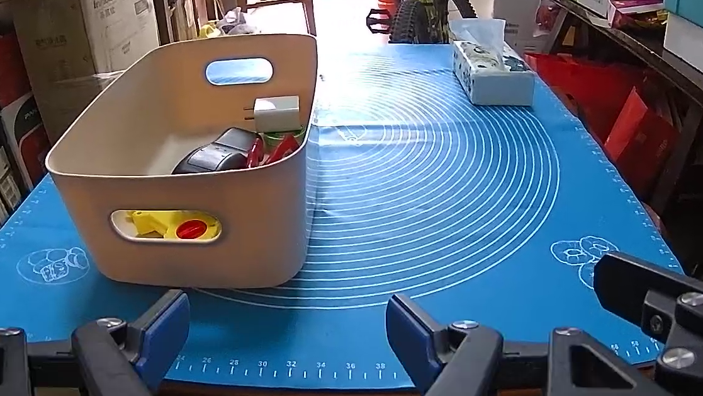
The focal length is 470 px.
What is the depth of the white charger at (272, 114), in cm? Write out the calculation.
Physical span ~ 5.1 cm
Endpoints: (254, 116), (299, 113)
Apparent span = sqrt((299 - 254)**2 + (116 - 113)**2) = 45 px
Depth = focal length * physical span / apparent span = 470 * 5.1 / 45 = 53.3 cm
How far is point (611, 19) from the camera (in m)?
0.91
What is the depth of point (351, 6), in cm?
293.9
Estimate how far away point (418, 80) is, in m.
0.69
